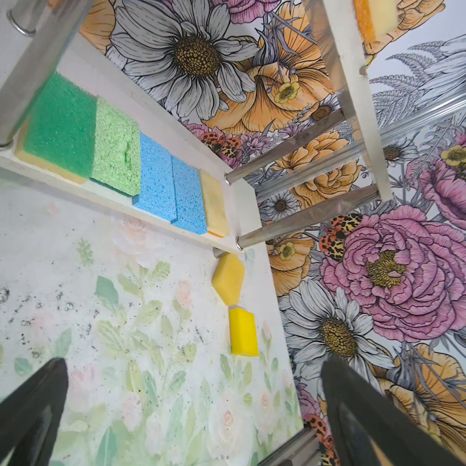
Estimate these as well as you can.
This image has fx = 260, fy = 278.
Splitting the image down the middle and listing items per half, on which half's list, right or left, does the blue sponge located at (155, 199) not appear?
right
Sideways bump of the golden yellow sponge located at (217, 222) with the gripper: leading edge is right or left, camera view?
right
